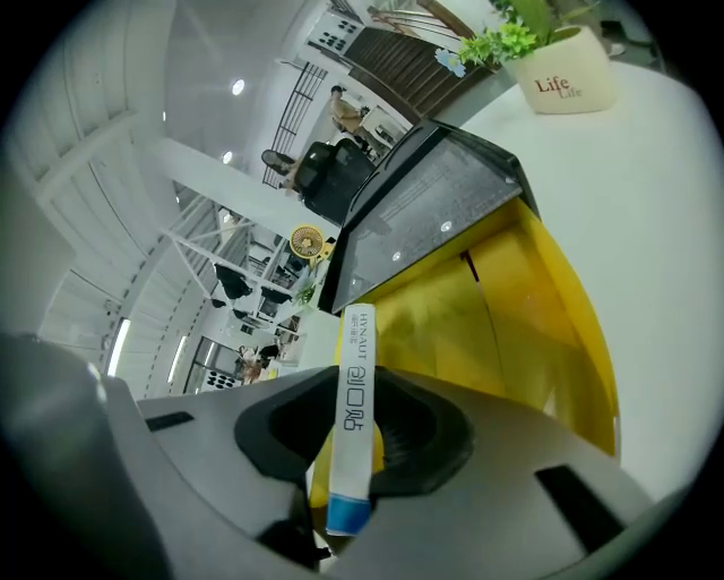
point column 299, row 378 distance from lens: 8.1 centimeters
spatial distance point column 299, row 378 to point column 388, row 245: 12.7 centimeters
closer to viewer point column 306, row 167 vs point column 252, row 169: point column 306, row 167
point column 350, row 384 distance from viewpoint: 9.3 centimeters
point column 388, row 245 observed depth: 15.3 centimeters
